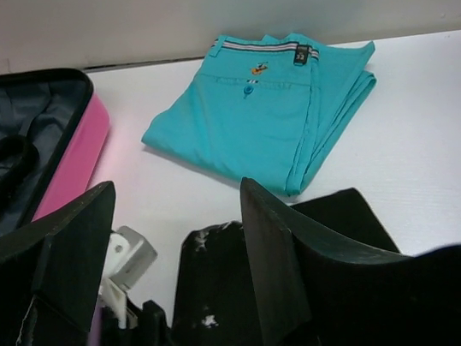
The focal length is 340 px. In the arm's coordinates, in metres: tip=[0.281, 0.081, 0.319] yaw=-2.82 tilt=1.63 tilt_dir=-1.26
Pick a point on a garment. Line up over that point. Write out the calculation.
Garment: pixel (239, 286)
Spot straight below the gripper: (268, 344)
Error right in the picture: about -0.021 m
Error up in the picture: about 0.052 m
Picture right, in the arm's axes = (cos(yaw), sin(yaw)) = (cos(-2.82), sin(-2.82)) = (-0.949, -0.316)
Picture up, in the arm's axes = (-sin(yaw), cos(yaw)) = (0.316, -0.949)
Move = error right * picture right + error up * picture up = -0.021 * (-0.949, -0.316) + 0.052 * (0.316, -0.949) = (0.036, -0.043) m
Goal = tip + move = (0.281, 0.081) + (0.036, -0.043) = (0.317, 0.038) m
Distance to move = sqrt(0.036^2 + (-0.043)^2) = 0.056 m
Lined up before the move (within 0.02 m)? 0.056 >= 0.02, so no
